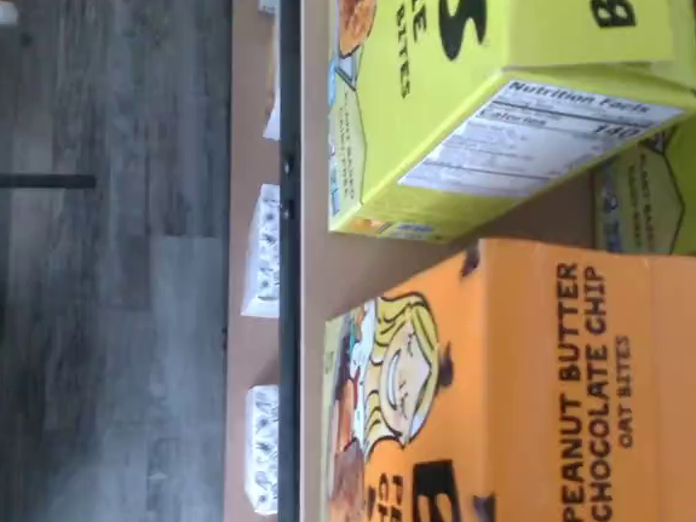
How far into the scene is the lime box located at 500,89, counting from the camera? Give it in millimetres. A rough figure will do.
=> Approximately 151 mm.
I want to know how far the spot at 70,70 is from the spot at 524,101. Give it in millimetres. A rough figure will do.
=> Approximately 974 mm.
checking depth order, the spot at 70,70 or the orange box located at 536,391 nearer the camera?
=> The orange box located at 536,391.
